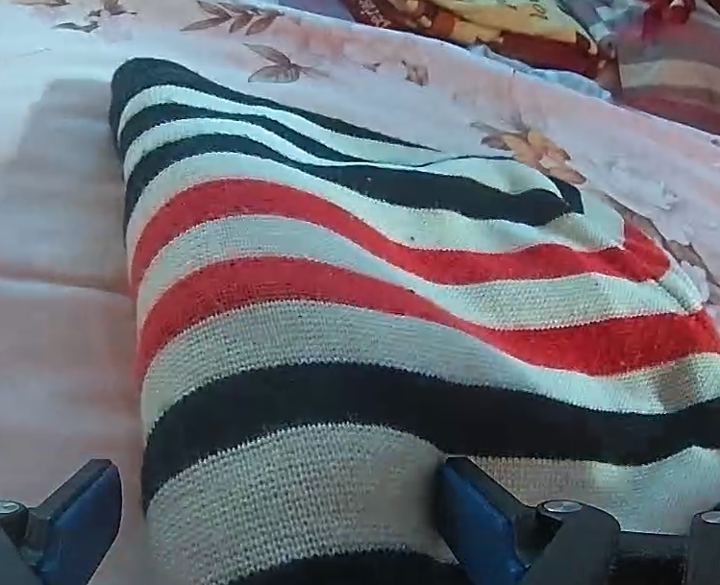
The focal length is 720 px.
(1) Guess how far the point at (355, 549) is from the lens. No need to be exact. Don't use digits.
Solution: Thirteen centimetres.
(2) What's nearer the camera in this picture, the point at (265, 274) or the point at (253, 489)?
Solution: The point at (253, 489).
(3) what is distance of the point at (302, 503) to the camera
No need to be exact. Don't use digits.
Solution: Thirteen centimetres.
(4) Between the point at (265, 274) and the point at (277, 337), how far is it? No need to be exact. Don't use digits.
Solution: Two centimetres.
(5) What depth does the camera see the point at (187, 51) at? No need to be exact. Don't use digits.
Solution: Thirty-seven centimetres.
